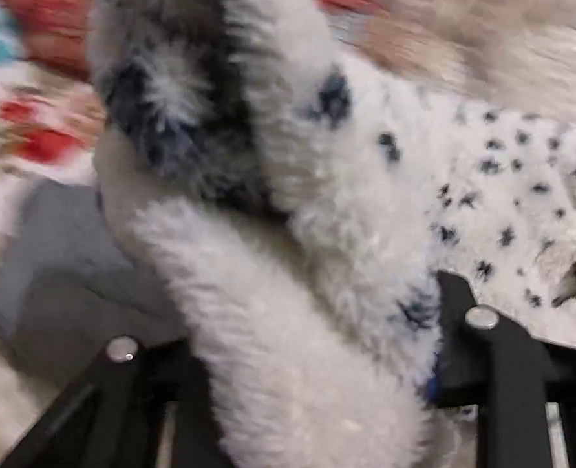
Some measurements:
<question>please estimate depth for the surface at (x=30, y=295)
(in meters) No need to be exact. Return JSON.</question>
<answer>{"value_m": 0.24}</answer>
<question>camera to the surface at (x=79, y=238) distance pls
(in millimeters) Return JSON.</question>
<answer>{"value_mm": 291}</answer>
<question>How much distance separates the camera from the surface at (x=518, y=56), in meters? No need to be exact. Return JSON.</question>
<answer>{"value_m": 0.80}</answer>
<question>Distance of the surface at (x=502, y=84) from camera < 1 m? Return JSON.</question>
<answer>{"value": true}</answer>
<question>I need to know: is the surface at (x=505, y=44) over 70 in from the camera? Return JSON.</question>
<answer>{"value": false}</answer>
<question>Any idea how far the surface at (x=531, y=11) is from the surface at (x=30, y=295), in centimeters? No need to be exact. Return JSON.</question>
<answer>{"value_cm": 135}</answer>
